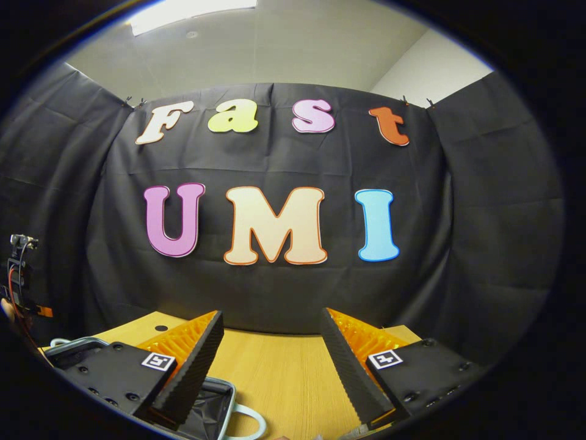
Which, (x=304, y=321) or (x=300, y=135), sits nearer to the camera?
(x=304, y=321)

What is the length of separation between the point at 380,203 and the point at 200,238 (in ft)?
2.38

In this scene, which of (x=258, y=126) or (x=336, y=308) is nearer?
(x=336, y=308)

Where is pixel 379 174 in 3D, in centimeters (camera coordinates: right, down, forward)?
(38.2, -22.4, 77.4)

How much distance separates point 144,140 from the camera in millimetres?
735

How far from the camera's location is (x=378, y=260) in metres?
0.70

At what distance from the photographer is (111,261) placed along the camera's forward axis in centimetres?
61.7

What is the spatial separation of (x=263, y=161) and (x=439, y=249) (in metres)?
0.92

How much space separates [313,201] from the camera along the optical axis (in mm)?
741

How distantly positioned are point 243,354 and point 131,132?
4.550ft

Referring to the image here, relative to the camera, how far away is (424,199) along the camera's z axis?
75.1 centimetres

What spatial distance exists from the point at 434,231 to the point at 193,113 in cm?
135.3

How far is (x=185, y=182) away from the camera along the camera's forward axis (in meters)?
0.71

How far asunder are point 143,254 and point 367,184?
101.0 cm

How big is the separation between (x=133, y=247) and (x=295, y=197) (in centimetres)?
74.9

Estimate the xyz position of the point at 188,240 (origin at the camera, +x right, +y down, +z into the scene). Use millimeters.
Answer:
(-389, 86, 653)

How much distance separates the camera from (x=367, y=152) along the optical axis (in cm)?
79.0

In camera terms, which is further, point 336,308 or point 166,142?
point 166,142

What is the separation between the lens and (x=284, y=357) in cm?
50.4

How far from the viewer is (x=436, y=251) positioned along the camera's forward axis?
0.73 metres

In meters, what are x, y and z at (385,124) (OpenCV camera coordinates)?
(0.491, -0.554, 0.819)
